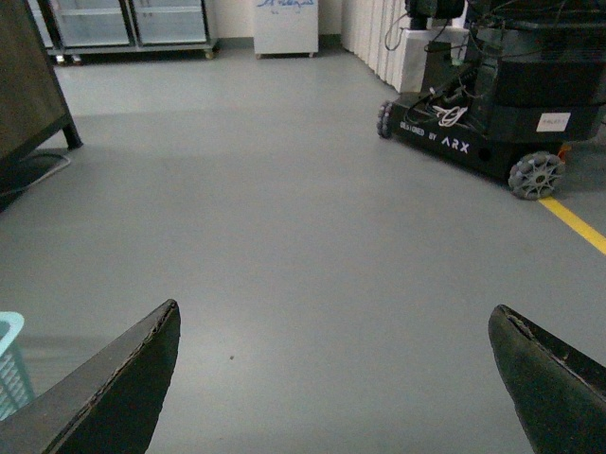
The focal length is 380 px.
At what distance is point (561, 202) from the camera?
1.203 meters

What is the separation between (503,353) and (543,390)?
0.014 metres

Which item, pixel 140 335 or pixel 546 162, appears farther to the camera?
pixel 546 162

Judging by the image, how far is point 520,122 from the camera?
107.2 cm

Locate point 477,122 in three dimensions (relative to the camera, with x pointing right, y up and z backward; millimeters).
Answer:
(554, 348, -1191)

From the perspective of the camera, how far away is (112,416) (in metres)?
0.071

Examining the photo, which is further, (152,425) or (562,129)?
(562,129)

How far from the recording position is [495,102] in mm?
1067

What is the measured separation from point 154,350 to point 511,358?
3.28 inches

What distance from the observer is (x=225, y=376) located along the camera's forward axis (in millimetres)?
684

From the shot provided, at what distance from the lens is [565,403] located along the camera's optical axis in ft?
0.244

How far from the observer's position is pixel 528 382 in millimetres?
84

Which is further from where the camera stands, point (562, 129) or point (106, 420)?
point (562, 129)

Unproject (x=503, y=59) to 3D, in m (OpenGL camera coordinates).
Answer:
(0.542, 0.469, -1.014)

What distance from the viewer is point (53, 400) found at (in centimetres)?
6.6

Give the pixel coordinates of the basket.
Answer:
(12, 363)
